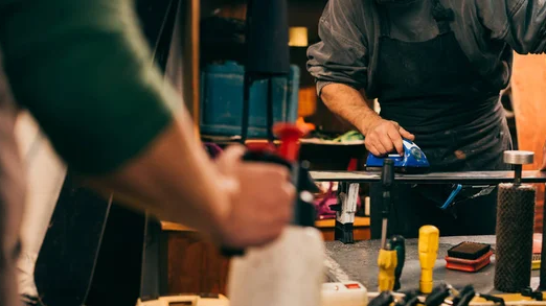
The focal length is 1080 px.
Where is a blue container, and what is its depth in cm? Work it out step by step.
Pixel: (231, 100)
Opposite edges: (201, 102), (297, 98)
Apparent size = √((297 - 201)² + (102 - 98)²) = 96 px
Real size ≈ 25.8 cm
Distance = focal length × real size / apparent size = 1080 × 25.8 / 96 = 290.2 cm
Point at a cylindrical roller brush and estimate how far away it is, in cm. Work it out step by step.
Pixel: (515, 228)
Opposite edges: (510, 291), (519, 151)
Apparent size = √((519 - 510)² + (291 - 151)²) = 140 px
Real size ≈ 20.9 cm
Distance = focal length × real size / apparent size = 1080 × 20.9 / 140 = 161.2 cm
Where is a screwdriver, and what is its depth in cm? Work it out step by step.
Pixel: (385, 245)
Opposite edges: (386, 290), (387, 159)
Apparent size = √((387 - 386)² + (290 - 159)²) = 131 px
Real size ≈ 19.1 cm
Distance = focal length × real size / apparent size = 1080 × 19.1 / 131 = 157.5 cm
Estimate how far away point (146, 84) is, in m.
0.94
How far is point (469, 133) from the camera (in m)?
2.26
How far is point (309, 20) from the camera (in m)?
3.14
